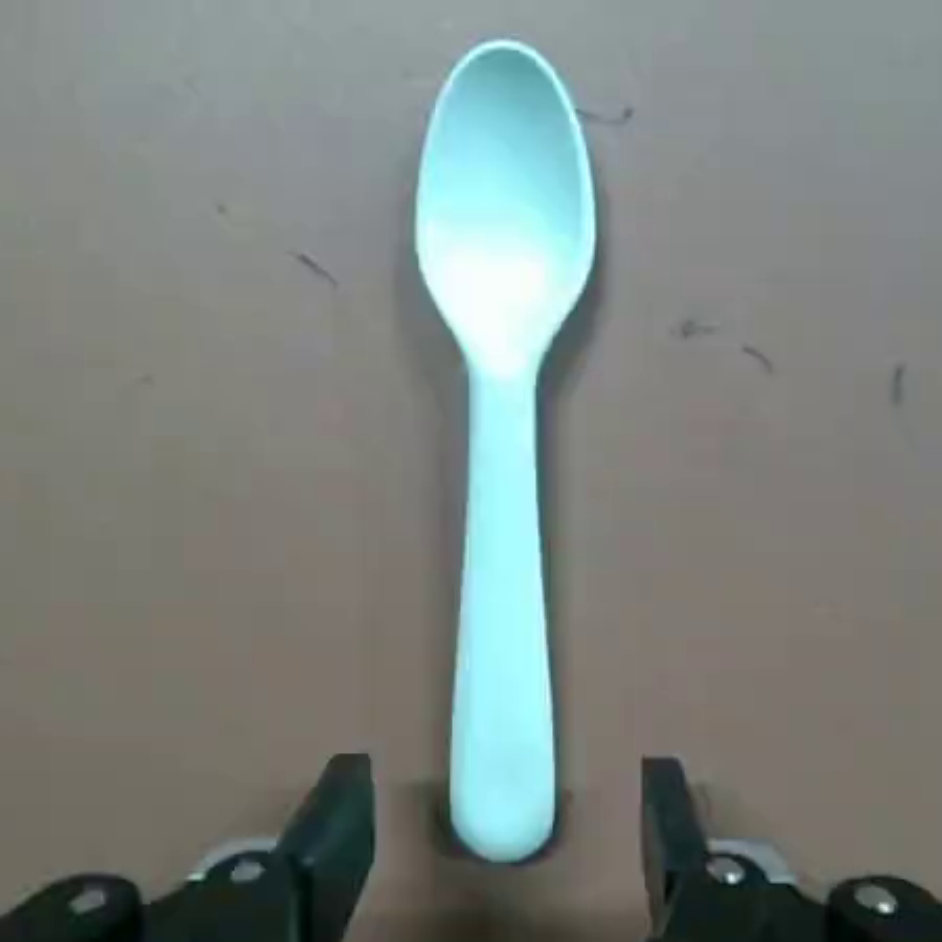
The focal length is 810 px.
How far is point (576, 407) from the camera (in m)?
0.159
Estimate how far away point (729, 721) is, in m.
0.168
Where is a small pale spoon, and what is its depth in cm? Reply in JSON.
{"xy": [501, 438], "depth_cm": 15.4}
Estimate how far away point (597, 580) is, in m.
0.164
